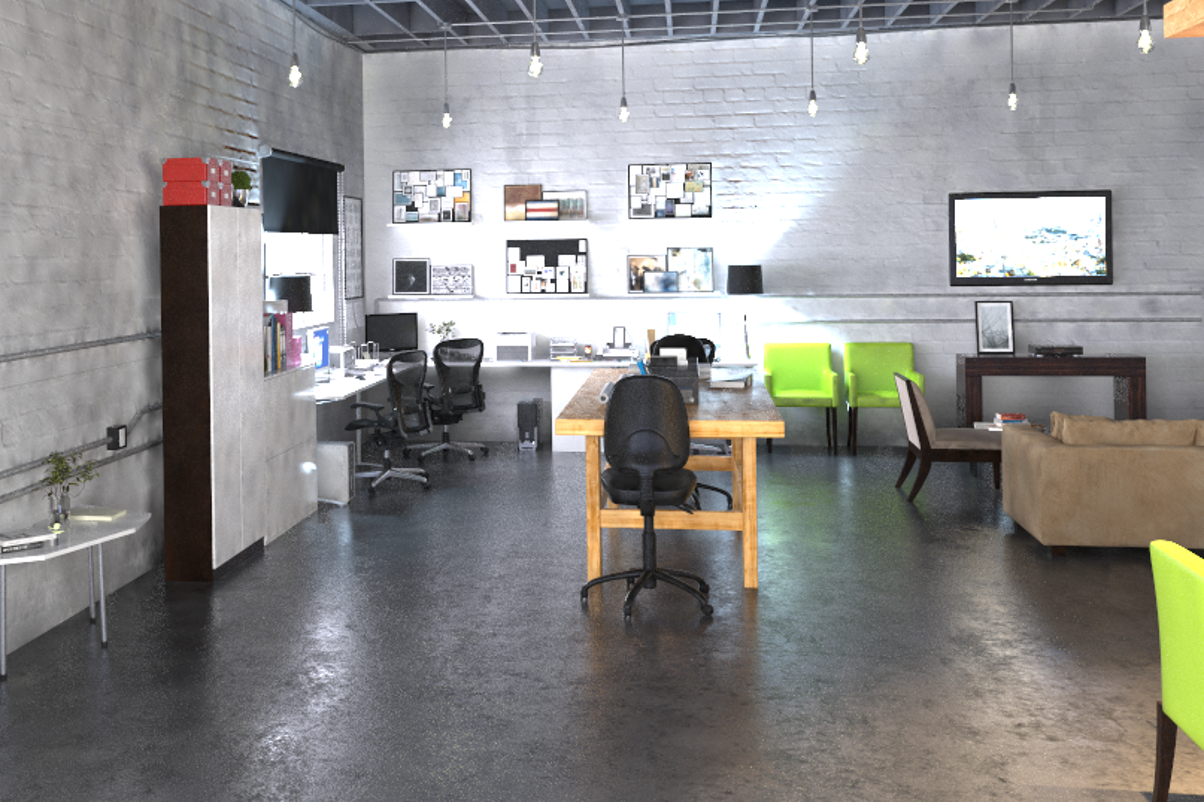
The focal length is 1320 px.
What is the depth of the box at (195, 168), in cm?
729.5
